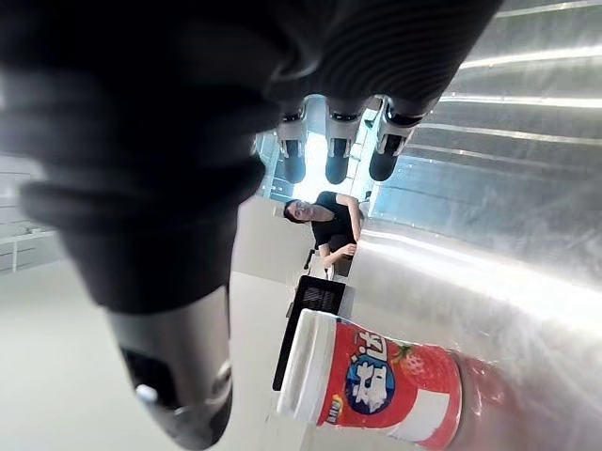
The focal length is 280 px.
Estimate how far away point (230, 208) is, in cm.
6.1
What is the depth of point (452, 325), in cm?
21.2
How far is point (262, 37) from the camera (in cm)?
4.6
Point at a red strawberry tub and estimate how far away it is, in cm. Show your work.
Pixel: (350, 376)
Endpoints: (288, 361), (460, 404)
Apparent size = √((460 - 288)² + (404 - 361)²) = 177 px
True size ≈ 9.4 cm
Depth = focal length · true size / apparent size = 280 · 9.4 / 177 = 14.9 cm
